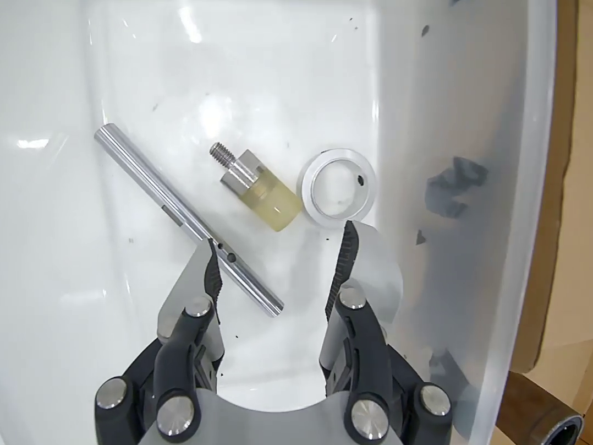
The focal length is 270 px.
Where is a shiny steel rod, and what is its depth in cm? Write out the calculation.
Location: (119, 146)
Endpoints: (100, 128), (280, 311)
Size in pixels = √((280 − 100)² + (311 − 128)²) = 257 px
Physical size ≈ 15.8 cm
Depth = focal length × physical size ÷ size in pixels = 270 × 15.8 ÷ 257 = 16.6 cm
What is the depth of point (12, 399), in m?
0.181
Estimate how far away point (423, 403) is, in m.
0.067
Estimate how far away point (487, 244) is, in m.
0.120
